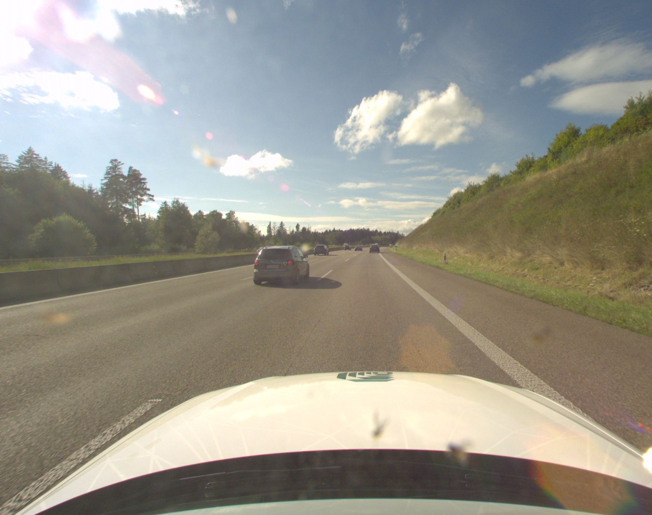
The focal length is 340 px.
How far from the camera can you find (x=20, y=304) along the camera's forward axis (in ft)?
34.6

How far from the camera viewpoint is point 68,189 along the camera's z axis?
76.2 m

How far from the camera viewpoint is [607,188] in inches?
682

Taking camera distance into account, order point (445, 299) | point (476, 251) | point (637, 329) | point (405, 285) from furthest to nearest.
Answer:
point (476, 251)
point (405, 285)
point (445, 299)
point (637, 329)

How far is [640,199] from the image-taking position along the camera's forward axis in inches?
486

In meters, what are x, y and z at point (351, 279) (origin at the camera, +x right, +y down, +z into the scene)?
(1.23, 0.96, 15.26)

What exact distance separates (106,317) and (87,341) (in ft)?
6.56

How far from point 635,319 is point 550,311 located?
1543 millimetres

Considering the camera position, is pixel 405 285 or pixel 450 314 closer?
pixel 450 314

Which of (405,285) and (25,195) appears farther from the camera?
(25,195)

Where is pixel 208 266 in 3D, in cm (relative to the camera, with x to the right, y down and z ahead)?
(-764, 55, 2370)

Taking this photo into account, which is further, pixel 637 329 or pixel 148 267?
pixel 148 267

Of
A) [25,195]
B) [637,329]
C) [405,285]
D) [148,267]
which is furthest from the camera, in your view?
[25,195]

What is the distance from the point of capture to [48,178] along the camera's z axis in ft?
221

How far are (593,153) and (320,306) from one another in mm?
30743

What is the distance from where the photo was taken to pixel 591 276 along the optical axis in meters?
11.2

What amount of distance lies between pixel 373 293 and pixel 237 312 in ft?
14.3

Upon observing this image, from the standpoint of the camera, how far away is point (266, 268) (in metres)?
11.9

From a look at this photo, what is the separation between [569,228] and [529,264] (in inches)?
97.2

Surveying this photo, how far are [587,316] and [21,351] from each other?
33.3ft

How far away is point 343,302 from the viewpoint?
30.3ft

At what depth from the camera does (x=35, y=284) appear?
1204 centimetres

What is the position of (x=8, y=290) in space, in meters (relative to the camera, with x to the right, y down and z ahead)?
(-9.25, 0.93, 11.20)
